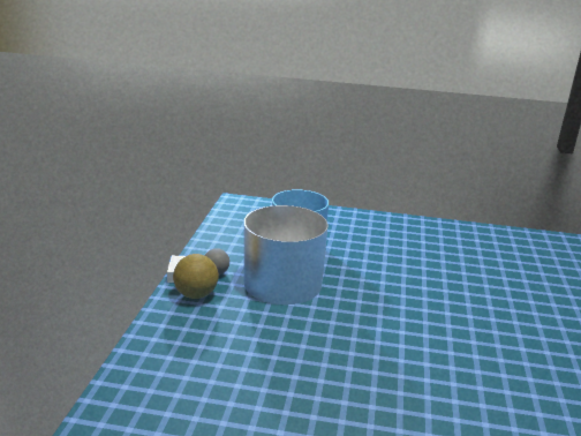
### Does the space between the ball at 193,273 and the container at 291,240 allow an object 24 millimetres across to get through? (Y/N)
Y

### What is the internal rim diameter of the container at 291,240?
124 millimetres

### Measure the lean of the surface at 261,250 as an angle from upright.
0°

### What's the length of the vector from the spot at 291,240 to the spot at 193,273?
194 millimetres

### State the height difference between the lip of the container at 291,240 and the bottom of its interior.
104 millimetres

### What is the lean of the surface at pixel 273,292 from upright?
2°

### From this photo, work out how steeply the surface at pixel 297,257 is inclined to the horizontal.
90°

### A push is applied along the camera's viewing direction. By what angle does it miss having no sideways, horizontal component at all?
65°

